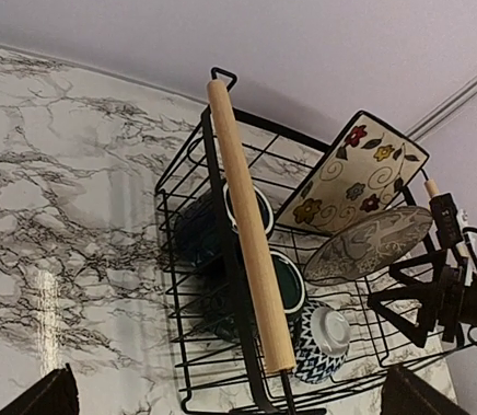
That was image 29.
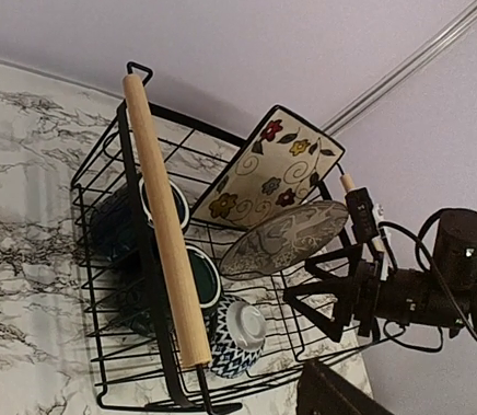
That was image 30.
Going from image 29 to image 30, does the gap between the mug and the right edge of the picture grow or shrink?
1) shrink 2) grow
2
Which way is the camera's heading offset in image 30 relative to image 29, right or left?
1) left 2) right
2
